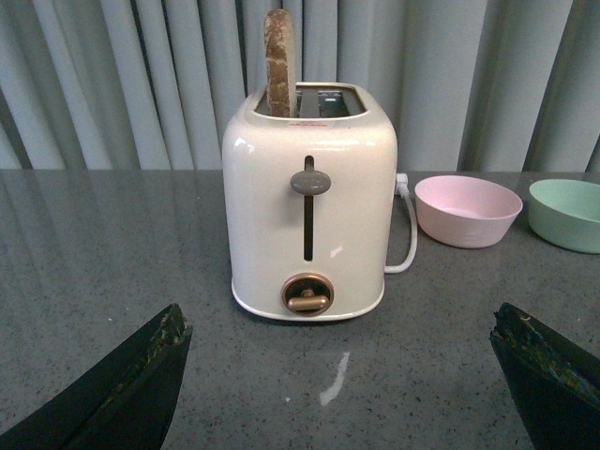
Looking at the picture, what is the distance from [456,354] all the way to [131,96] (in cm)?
55.6

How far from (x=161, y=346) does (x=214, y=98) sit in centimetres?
55.2

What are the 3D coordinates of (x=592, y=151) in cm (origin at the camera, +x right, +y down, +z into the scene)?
(48.7, -13.1, 61.5)

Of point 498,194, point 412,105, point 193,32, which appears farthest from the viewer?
point 412,105

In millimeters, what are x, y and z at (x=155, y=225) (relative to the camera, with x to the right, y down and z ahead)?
(-179, -6, 463)

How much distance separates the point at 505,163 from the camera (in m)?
0.618

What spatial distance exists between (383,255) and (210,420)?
168mm

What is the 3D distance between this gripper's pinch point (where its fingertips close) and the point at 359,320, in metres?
0.226

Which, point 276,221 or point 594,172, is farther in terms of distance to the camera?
point 594,172

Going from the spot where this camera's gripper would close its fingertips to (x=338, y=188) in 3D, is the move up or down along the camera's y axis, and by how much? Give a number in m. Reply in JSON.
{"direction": "up", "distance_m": 0.046}

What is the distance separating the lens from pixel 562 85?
1.864 ft

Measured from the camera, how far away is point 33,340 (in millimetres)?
296

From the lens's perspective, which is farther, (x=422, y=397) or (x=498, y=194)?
(x=498, y=194)

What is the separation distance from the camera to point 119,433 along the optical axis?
69 millimetres

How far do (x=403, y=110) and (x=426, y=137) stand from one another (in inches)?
2.24

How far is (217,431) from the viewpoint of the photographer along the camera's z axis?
23.1 centimetres

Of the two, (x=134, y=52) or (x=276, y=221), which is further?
(x=134, y=52)

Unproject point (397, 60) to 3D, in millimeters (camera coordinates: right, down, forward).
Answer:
(149, -261, 571)

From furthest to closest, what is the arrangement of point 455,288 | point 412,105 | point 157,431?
point 412,105 → point 455,288 → point 157,431

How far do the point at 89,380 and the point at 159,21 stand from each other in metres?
0.562

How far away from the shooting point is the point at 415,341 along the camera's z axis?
29.5 centimetres

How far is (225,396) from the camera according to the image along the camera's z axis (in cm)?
25.3

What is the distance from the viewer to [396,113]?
2.016 feet

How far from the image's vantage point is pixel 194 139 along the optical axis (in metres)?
0.602

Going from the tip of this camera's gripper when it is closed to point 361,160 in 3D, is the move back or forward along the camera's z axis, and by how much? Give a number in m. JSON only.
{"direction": "forward", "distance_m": 0.139}

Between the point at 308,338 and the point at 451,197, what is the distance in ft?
0.970

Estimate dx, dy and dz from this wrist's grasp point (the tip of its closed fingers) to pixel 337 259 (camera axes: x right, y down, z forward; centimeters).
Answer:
(1.7, 0.2, 16.9)
